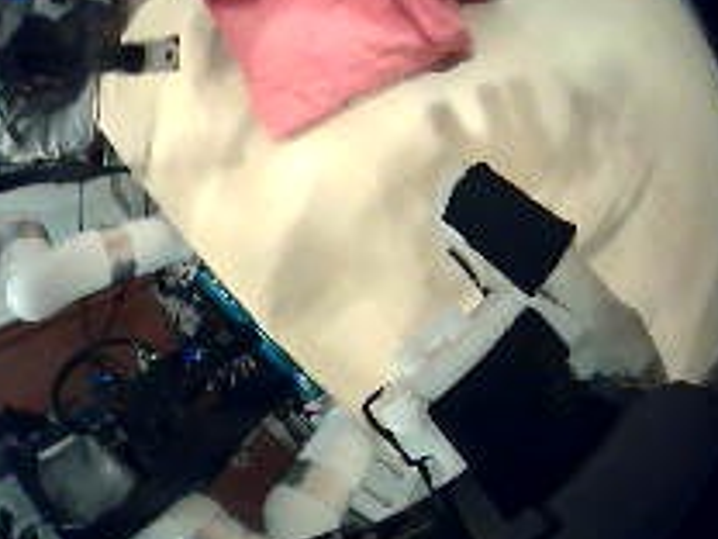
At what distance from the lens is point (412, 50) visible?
0.16m

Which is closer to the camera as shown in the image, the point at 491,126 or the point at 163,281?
the point at 491,126

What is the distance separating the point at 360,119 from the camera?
8.37 inches

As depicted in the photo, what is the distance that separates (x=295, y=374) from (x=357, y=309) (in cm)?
22.4

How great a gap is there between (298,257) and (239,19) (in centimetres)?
25.7

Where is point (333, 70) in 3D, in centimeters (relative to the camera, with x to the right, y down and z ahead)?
(-1.2, -16.0, 17.6)

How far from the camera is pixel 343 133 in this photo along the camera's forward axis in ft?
0.73

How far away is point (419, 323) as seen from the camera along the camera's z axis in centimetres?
26.4

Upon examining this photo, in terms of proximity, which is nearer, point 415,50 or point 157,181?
point 415,50

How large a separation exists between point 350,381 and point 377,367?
0.155ft

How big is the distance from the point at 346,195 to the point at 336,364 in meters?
0.20

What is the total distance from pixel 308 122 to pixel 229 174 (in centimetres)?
13.1

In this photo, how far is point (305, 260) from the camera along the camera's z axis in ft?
0.93

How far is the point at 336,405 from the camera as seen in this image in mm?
385

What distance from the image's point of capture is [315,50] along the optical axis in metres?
0.16

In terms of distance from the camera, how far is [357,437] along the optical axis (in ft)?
1.10

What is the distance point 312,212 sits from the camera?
26.1 centimetres

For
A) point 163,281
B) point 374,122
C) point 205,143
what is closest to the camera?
point 374,122

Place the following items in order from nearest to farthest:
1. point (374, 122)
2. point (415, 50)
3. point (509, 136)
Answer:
point (415, 50), point (509, 136), point (374, 122)

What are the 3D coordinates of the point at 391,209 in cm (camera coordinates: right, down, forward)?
(3.1, -5.3, 23.5)

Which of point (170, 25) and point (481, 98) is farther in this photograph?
point (170, 25)

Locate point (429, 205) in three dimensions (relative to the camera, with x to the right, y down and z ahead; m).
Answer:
(0.062, -0.053, 0.223)

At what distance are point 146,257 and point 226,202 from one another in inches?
6.99
